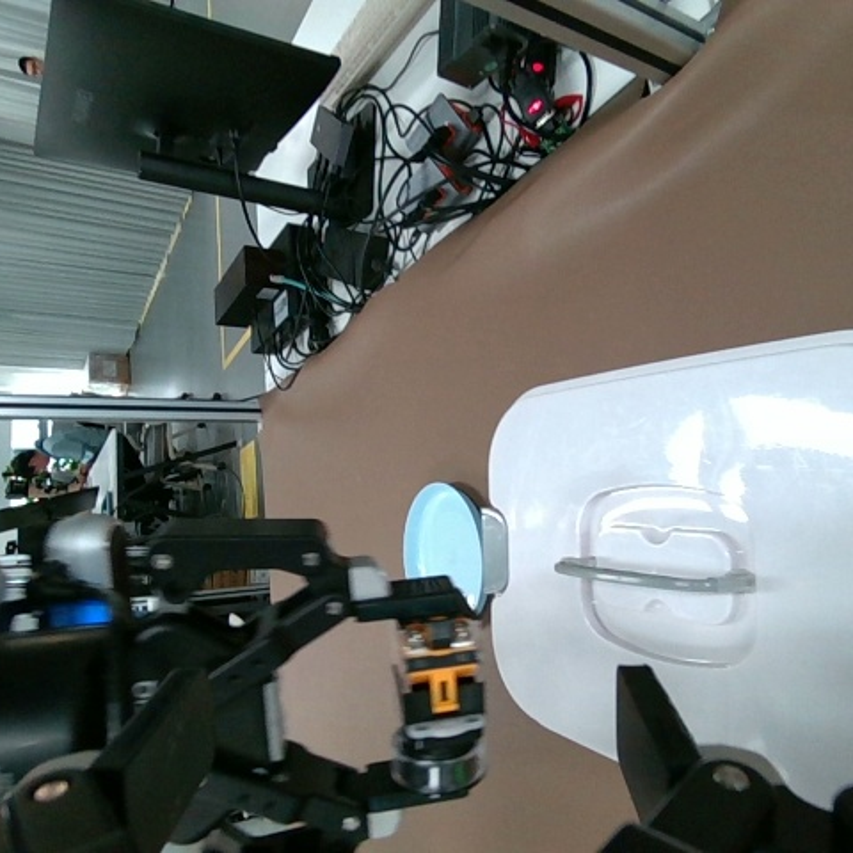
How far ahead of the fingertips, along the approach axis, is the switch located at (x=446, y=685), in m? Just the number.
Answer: 0.073
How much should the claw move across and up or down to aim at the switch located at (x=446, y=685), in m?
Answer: right 0.007 / down 0.039
